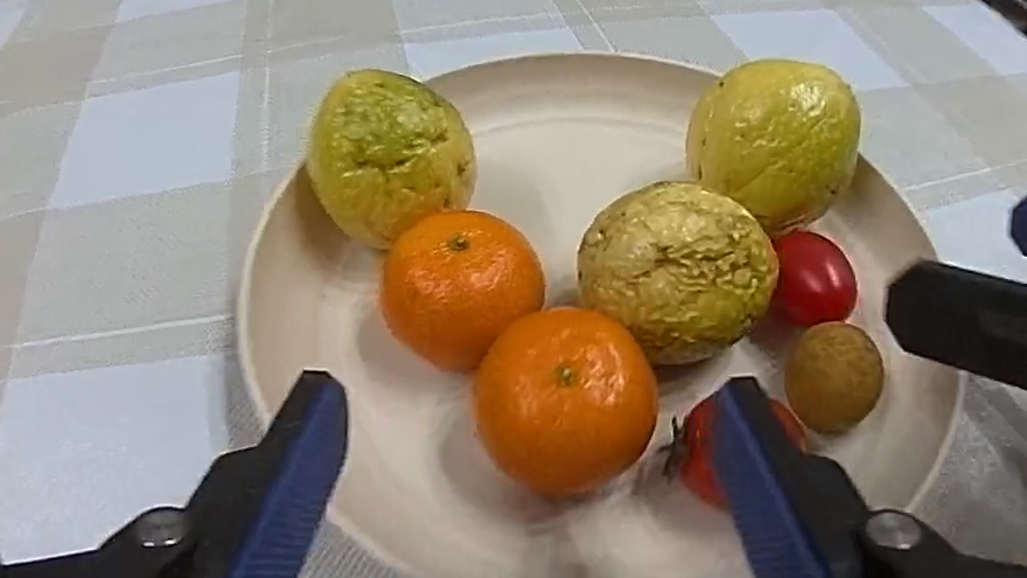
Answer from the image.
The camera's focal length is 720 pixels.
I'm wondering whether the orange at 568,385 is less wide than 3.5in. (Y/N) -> Y
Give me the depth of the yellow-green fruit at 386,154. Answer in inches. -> ~8.6in
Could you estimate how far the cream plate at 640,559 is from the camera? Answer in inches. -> ~6.8in
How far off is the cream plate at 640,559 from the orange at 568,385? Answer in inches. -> ~2.2in
